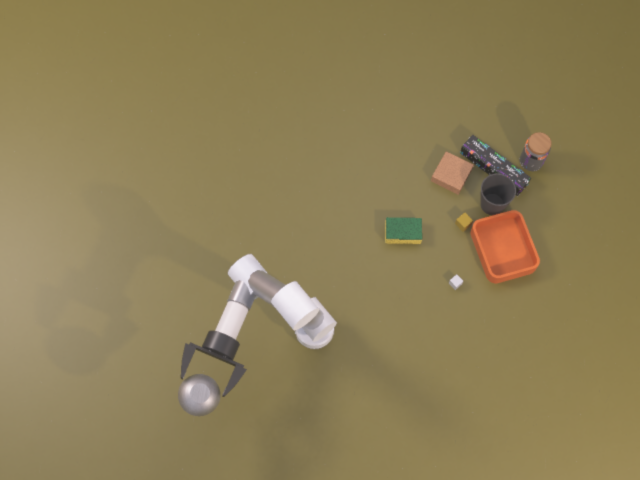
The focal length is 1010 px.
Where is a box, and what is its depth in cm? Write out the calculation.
Location: (452, 173)
Endpoints: (445, 187), (459, 158)
Size in pixels = √((459 − 445)² + (187 − 158)²) = 32 px
True size ≈ 8.6 cm
Depth = focal length × true size / size in pixels = 1010 × 8.6 / 32 = 271.4 cm
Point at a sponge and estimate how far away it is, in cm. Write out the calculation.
Location: (403, 230)
Endpoints: (385, 230), (421, 230)
Size in pixels = 421 − 385 = 36 px
True size ≈ 8.9 cm
Depth = focal length × true size / size in pixels = 1010 × 8.9 / 36 = 249.7 cm
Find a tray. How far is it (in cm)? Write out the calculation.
Location: (504, 246)
Endpoints: (493, 215), (516, 277)
Size in pixels = √((516 − 493)² + (277 − 215)²) = 66 px
True size ≈ 17.0 cm
Depth = focal length × true size / size in pixels = 1010 × 17.0 / 66 = 260.2 cm
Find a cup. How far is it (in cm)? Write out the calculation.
Location: (496, 193)
Endpoints: (498, 174), (498, 213)
Size in pixels = 213 − 174 = 39 px
True size ≈ 9.7 cm
Depth = focal length × true size / size in pixels = 1010 × 9.7 / 39 = 251.2 cm
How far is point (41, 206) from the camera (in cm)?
254.1
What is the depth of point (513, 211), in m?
2.504
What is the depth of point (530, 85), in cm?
267.9
